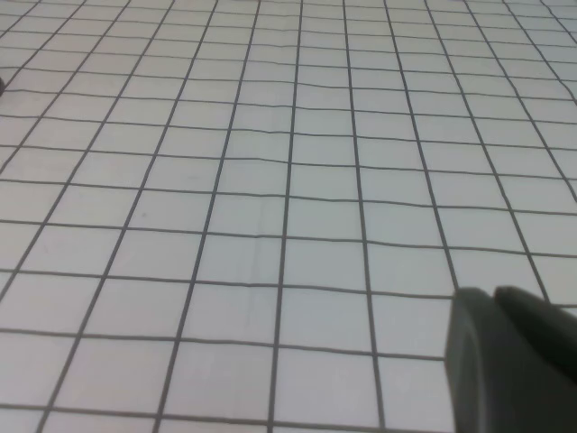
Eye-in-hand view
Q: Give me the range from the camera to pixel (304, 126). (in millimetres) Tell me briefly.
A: Around 414 mm.
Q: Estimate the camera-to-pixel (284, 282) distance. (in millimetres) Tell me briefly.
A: 292 mm.
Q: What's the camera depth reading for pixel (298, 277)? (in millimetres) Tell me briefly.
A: 296 mm, roughly.
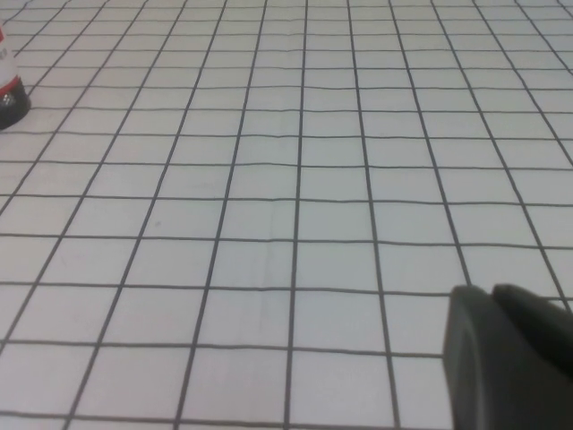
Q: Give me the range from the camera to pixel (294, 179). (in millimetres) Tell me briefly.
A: Around 369 mm.
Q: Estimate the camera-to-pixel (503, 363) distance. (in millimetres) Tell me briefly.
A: 80 mm.
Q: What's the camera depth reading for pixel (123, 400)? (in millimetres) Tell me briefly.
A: 246 mm, roughly.
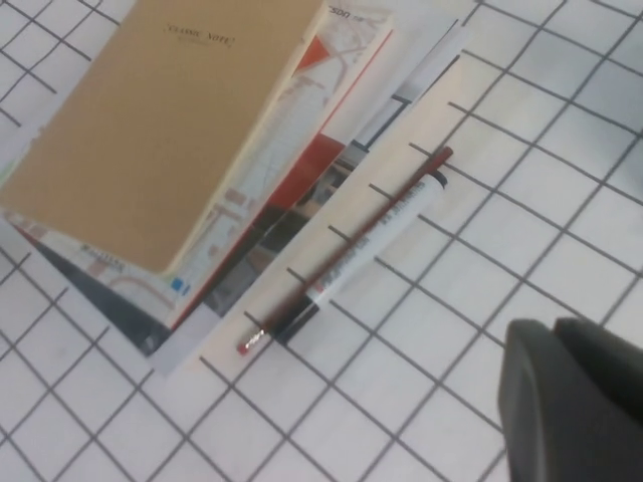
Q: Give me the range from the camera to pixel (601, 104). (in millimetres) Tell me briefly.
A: Around 385 mm.
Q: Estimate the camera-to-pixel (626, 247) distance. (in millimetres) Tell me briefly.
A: 347 mm.
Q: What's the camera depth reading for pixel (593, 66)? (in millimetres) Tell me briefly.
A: 396 mm, roughly.
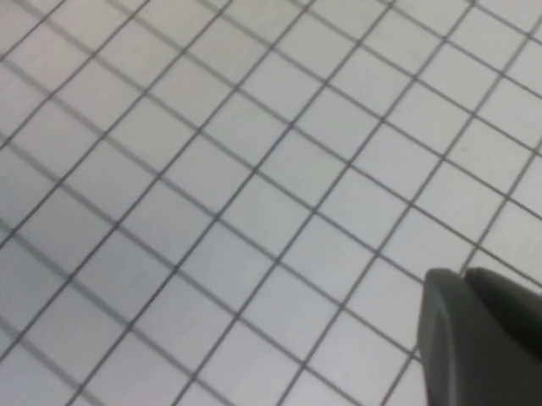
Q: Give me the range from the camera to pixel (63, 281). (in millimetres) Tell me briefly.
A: Around 302 mm.
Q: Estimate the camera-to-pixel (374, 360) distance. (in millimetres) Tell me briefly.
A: 290 mm.
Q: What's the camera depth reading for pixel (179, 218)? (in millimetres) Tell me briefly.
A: 316 mm, roughly.
